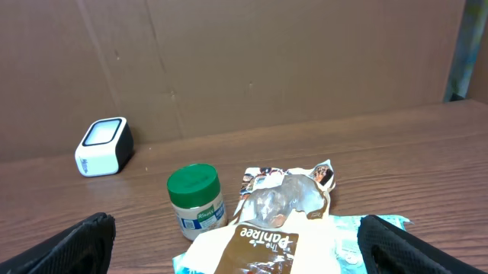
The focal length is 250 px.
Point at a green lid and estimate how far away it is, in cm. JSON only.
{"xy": [194, 183], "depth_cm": 30.1}
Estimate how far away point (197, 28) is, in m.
0.545
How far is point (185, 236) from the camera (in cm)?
32.7
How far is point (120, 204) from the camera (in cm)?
42.9
